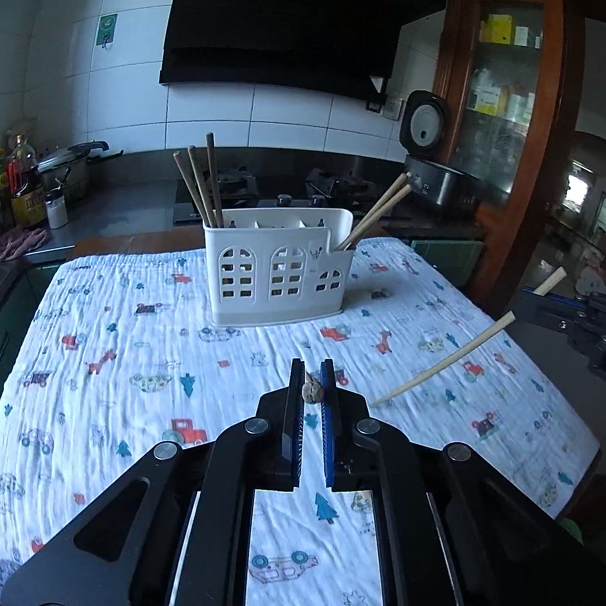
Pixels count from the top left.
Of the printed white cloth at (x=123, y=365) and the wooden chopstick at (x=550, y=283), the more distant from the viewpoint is the printed white cloth.
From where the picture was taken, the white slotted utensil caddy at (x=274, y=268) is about 35.1 cm away.
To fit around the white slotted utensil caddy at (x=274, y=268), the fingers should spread 18.5 cm.
